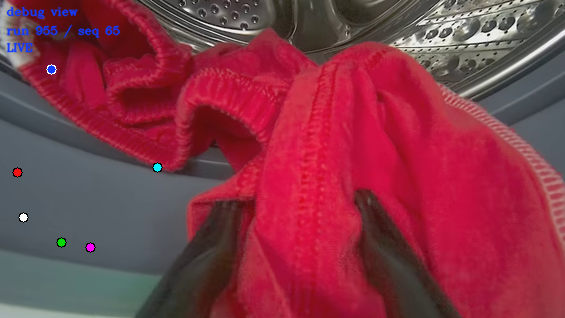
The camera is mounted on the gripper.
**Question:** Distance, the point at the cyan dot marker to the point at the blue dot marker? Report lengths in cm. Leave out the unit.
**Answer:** 5.8

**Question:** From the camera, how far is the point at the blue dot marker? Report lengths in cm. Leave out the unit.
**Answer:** 12.4

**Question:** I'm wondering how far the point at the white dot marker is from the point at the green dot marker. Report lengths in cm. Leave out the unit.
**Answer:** 1.4

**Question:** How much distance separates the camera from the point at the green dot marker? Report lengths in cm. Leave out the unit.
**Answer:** 10.1

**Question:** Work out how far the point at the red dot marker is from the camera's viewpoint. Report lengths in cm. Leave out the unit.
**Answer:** 10.5

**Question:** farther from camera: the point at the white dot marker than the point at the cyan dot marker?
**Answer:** No.

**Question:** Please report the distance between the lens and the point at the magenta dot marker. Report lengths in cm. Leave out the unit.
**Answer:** 10.5

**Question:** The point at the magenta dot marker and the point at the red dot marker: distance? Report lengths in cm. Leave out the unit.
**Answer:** 3.6

